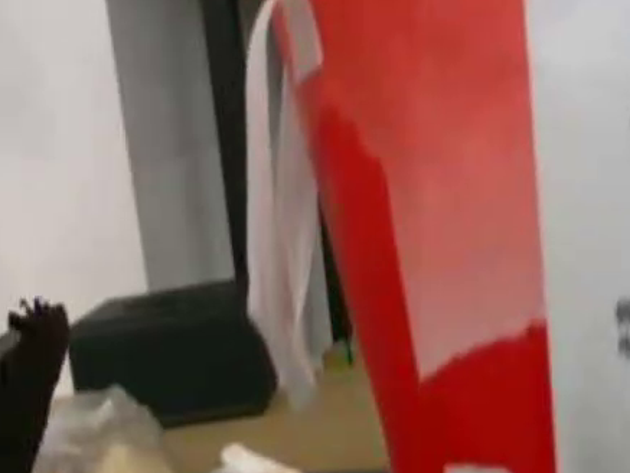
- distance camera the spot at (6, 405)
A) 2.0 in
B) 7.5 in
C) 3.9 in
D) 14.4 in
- C
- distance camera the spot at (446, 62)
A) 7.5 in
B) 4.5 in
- A
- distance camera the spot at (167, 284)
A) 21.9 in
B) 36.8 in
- B
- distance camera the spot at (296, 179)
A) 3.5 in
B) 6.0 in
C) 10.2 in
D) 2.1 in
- C
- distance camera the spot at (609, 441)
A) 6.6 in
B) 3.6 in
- A
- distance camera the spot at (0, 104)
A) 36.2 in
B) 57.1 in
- A
